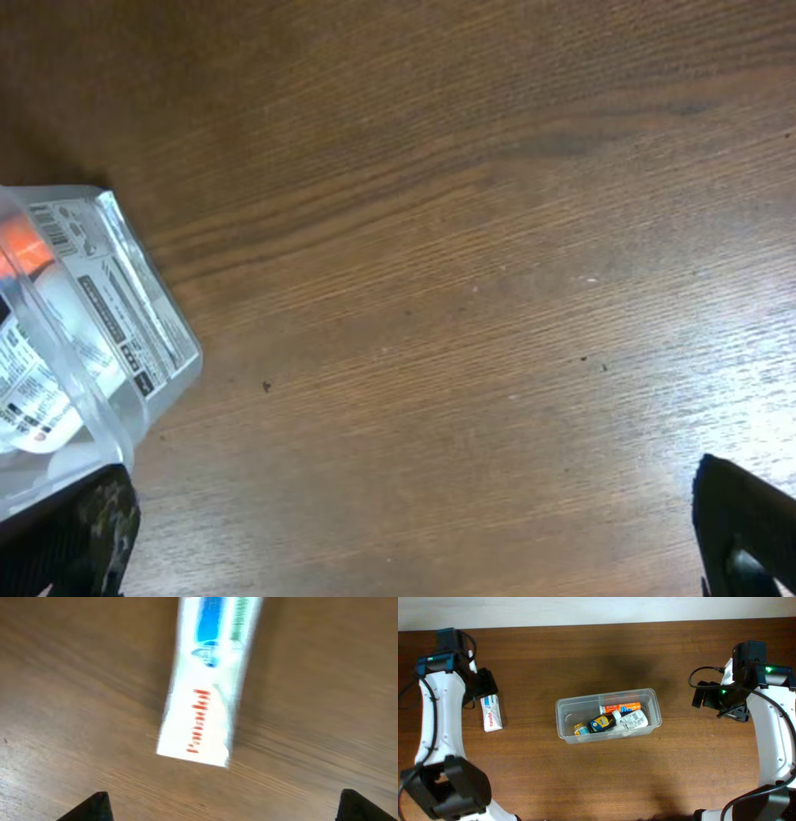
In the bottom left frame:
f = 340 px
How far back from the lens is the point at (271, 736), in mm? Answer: 263
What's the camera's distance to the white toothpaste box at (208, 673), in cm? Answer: 22.2
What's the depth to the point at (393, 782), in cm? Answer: 26.1
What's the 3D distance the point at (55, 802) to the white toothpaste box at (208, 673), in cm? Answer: 17.8
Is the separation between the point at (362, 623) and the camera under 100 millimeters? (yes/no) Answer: no
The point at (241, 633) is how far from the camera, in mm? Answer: 217
